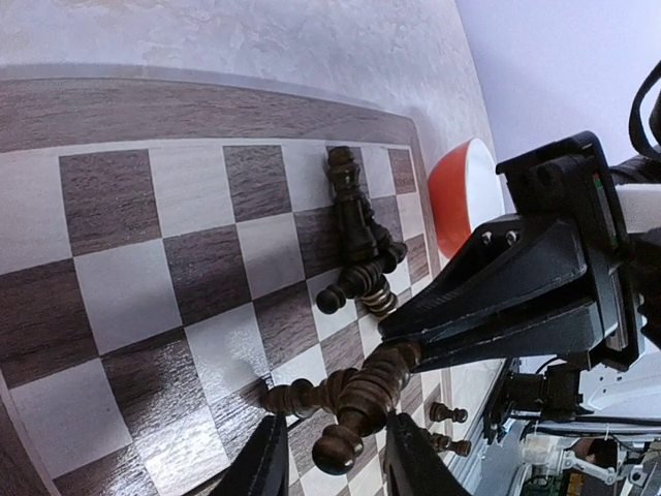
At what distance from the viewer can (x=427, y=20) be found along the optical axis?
38.4 centimetres

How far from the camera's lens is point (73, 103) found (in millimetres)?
85

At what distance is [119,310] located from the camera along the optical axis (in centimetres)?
9.6

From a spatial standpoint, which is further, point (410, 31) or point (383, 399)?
point (410, 31)

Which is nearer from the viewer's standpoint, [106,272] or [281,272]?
[106,272]

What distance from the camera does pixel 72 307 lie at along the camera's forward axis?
3.33 inches

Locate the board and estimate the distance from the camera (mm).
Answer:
(155, 238), 107 mm

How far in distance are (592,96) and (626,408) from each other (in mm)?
641

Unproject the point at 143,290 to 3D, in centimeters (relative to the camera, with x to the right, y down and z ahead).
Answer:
(-5.9, 1.3, 10.3)

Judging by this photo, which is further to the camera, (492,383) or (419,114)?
(492,383)

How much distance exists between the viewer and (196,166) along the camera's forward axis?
0.395 feet

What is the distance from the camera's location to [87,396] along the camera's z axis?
8.4 centimetres

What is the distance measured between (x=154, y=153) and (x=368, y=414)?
0.339ft

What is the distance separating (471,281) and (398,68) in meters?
0.255

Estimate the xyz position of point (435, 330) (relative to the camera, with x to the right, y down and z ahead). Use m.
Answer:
(0.035, 0.028, 0.120)

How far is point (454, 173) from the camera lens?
257mm

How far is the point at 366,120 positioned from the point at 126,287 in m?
0.162

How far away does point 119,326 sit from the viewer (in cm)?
9.5
